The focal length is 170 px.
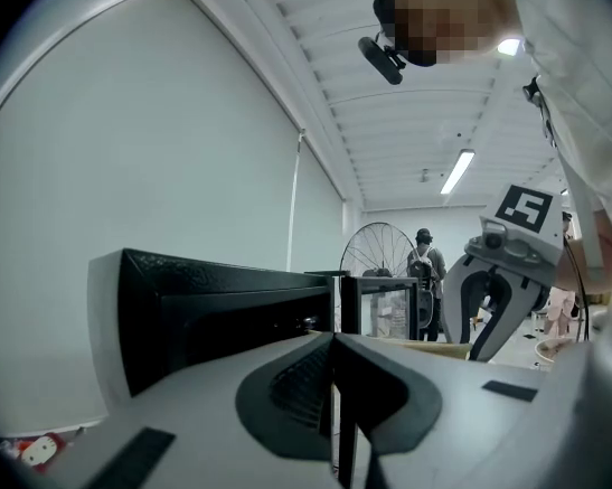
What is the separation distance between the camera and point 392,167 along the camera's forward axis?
2502mm

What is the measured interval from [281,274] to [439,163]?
127.94 inches

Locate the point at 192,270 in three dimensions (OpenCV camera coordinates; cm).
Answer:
(-6.6, 1.4, 9.1)

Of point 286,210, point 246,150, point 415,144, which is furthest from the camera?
point 415,144

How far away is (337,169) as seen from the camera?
2.40 meters

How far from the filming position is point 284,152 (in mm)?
1453

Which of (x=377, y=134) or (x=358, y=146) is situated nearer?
(x=377, y=134)

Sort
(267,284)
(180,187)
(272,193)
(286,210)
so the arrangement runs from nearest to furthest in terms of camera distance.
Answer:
1. (267,284)
2. (180,187)
3. (272,193)
4. (286,210)

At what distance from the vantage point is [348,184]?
2860 millimetres

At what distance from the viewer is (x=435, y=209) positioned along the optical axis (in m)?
3.10

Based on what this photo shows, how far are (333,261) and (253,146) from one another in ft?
6.07

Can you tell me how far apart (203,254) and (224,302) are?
0.80 meters

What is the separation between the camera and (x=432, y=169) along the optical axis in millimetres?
2301

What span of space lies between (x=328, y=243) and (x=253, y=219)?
1.38m

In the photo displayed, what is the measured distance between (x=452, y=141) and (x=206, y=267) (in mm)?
2980

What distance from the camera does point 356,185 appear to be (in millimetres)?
3122

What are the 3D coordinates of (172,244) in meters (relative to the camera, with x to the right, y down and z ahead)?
(-0.569, -0.005, 0.638)

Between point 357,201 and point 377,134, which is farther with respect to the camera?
point 357,201

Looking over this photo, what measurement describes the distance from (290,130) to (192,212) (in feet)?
4.35

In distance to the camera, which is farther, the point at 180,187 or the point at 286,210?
the point at 286,210

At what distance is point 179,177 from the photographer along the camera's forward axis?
0.66 metres

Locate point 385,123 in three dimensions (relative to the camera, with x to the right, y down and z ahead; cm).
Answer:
(94.5, -153.2, 171.9)

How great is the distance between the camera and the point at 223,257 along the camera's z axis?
876mm
